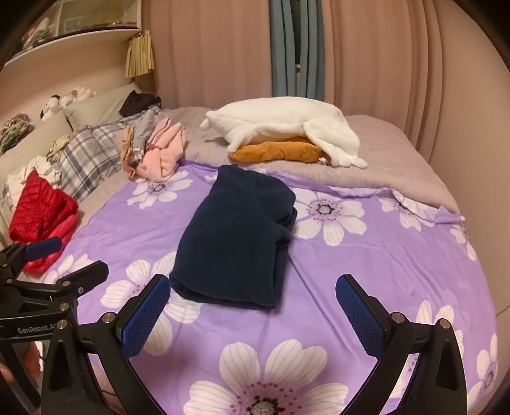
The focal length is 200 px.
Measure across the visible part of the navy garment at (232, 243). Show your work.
Real span ~ 25.5 cm
Edges: (222, 304), (246, 170)
Apparent span = sqrt((246 - 222)**2 + (304 - 170)**2) = 136 px
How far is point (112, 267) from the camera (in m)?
0.370
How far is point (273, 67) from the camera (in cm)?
103.7
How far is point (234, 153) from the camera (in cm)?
61.7
